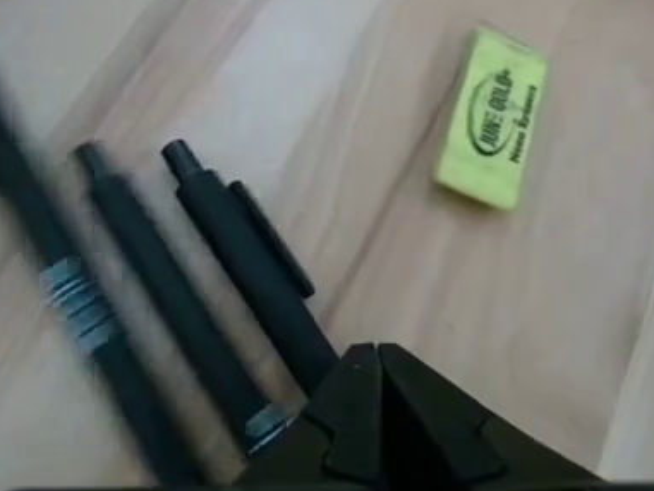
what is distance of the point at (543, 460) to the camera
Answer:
6.1 cm.
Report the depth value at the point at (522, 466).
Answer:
6.0 cm.
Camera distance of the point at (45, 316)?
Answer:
8.7 cm.
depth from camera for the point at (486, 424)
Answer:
7.0 cm.
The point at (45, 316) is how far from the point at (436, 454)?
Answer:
6.3 cm.
